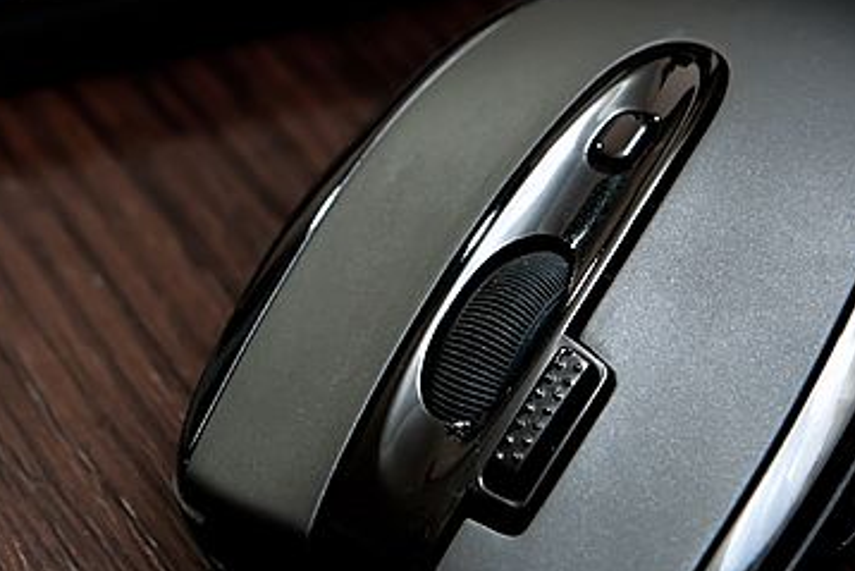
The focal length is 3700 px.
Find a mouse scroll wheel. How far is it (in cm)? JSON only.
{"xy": [493, 335], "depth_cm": 35.1}
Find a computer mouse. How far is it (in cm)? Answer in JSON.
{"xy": [638, 316], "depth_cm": 34.9}
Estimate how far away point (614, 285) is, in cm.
35.1
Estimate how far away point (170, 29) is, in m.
0.43
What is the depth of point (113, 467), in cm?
37.9
